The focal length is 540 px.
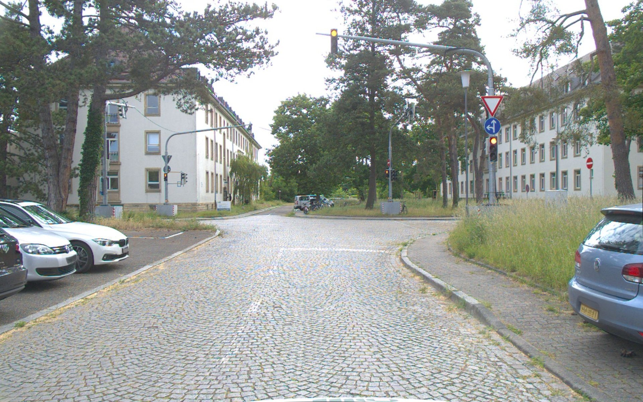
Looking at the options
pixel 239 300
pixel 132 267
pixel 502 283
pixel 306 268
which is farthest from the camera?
pixel 132 267

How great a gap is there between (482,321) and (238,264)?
23.5 feet

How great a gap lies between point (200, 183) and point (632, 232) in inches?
1989

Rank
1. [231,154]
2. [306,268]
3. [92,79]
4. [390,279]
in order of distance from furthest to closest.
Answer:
[231,154] → [92,79] → [306,268] → [390,279]

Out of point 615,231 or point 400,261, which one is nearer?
point 615,231

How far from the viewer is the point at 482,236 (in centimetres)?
1342

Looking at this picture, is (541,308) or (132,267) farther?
(132,267)

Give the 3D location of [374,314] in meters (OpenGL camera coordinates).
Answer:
(0.64, -1.50, -7.28)

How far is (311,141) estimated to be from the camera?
5897 centimetres

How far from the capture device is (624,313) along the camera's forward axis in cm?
488

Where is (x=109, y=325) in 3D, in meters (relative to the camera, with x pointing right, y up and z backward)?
(-2.74, -1.54, -6.82)

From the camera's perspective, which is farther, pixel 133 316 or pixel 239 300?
pixel 239 300

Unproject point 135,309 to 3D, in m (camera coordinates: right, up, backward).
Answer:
(-2.74, -1.52, -7.71)

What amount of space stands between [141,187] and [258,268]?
43432 mm

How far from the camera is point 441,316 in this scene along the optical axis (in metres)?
7.24

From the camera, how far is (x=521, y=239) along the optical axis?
1082cm

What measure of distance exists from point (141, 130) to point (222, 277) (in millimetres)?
45036

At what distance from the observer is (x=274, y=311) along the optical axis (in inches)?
293

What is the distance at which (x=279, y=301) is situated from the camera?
8150mm

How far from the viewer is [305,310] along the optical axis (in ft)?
24.7

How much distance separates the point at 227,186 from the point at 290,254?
58184mm

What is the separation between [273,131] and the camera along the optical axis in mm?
62096

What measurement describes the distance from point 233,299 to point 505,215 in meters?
7.17
